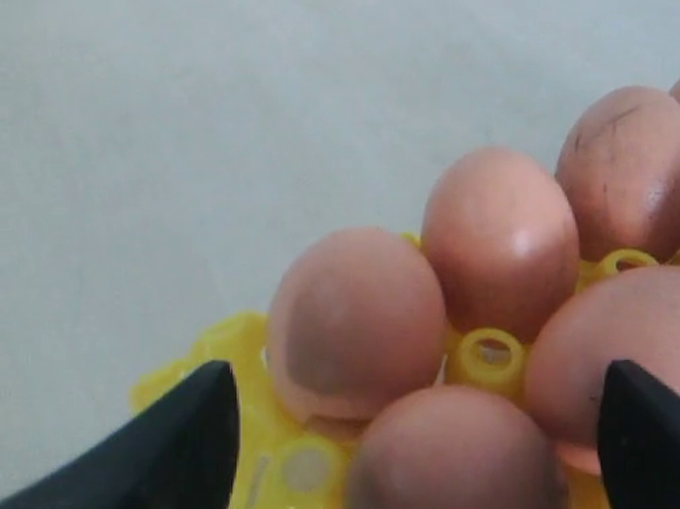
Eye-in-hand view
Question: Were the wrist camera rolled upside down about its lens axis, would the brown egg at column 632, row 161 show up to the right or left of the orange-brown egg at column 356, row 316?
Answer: left

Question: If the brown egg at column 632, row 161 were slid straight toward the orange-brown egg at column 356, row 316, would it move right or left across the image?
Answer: left

